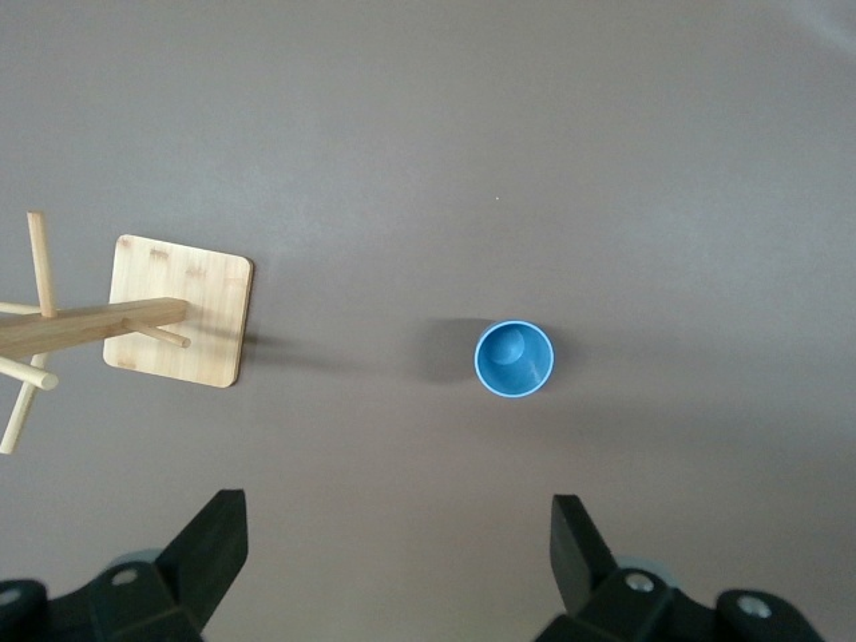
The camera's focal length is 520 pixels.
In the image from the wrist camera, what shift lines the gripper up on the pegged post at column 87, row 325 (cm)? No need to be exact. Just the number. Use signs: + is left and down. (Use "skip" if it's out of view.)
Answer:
(28, -4)
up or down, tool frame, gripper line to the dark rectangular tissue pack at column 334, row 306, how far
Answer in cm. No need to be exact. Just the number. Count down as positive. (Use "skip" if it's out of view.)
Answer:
skip
